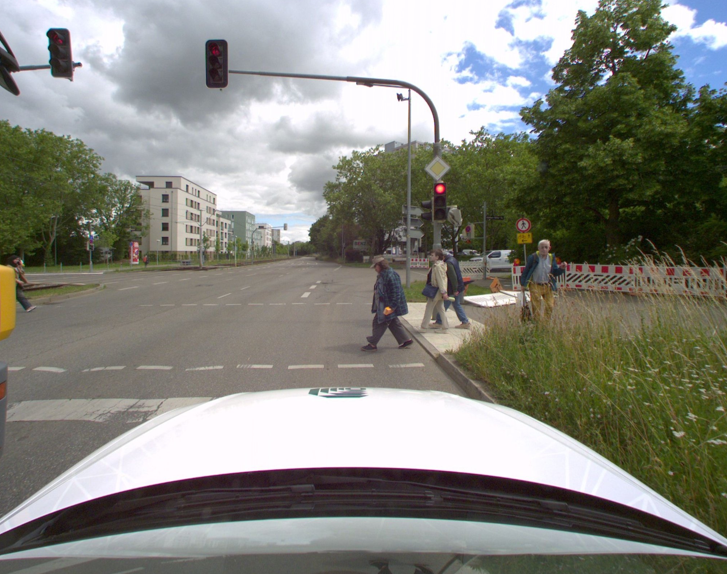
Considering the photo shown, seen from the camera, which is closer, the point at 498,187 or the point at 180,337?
the point at 180,337

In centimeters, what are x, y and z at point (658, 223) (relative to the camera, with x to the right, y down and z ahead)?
(1231, -268, 1583)

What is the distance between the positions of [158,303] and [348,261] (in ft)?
140

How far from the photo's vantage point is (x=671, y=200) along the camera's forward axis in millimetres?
15245

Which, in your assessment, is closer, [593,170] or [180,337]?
[180,337]

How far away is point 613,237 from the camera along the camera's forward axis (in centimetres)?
1614

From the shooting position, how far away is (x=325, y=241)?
70.5 meters

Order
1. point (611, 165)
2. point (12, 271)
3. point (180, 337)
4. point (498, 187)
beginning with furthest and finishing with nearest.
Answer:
point (498, 187) > point (611, 165) > point (180, 337) > point (12, 271)

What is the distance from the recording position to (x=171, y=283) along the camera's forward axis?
18980mm

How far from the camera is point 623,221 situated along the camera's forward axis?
16771 millimetres

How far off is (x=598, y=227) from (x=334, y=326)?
1799 cm

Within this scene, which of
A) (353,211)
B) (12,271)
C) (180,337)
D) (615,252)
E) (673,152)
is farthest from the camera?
(353,211)

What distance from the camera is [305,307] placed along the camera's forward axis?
33.8 ft

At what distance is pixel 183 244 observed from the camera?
71.2 m

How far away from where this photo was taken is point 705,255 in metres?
12.8

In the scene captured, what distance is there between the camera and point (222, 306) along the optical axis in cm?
1050

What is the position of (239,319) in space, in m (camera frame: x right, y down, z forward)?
(-3.03, 0.78, 8.34)

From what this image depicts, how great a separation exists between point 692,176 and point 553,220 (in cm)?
698

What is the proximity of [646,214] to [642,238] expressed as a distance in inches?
57.2

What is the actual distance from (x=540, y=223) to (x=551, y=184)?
606 cm

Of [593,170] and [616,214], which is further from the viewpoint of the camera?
[616,214]

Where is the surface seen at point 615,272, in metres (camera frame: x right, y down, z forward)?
(9.19, -0.58, 13.87)

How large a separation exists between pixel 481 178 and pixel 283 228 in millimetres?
30179
